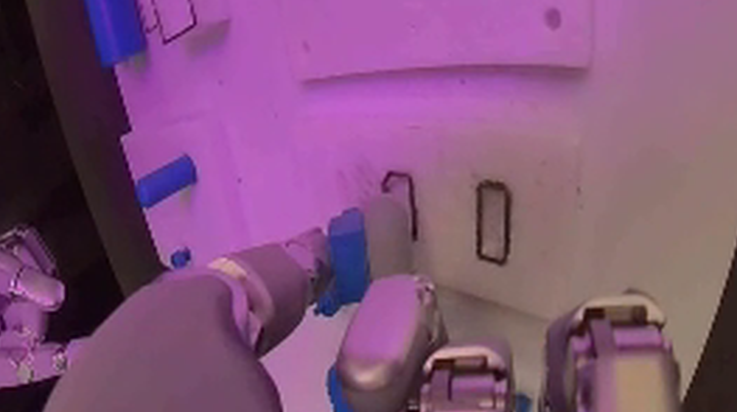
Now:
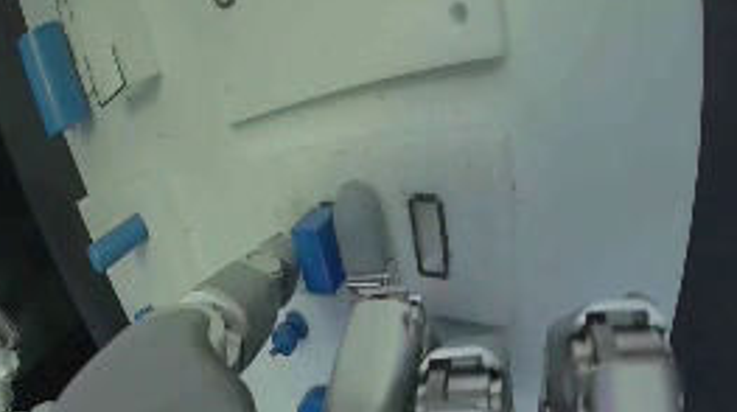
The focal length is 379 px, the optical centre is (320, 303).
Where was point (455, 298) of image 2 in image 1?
[509, 286]
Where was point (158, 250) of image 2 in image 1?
[205, 196]
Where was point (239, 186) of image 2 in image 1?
[302, 143]
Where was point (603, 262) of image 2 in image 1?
[652, 279]
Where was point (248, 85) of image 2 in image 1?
[327, 45]
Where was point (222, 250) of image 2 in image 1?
[273, 204]
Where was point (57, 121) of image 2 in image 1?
[112, 52]
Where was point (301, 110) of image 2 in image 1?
[378, 79]
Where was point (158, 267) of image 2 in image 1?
[202, 213]
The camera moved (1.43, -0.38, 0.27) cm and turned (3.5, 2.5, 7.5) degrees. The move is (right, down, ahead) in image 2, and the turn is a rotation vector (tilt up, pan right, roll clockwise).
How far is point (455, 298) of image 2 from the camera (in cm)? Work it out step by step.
Match in image 1: (509, 286)
Lens distortion: too large to triangulate
Estimated depth: about 12.3 cm
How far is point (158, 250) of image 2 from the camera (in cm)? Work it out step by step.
Match in image 1: (205, 196)
Lens distortion: too large to triangulate
Estimated depth: about 23.2 cm
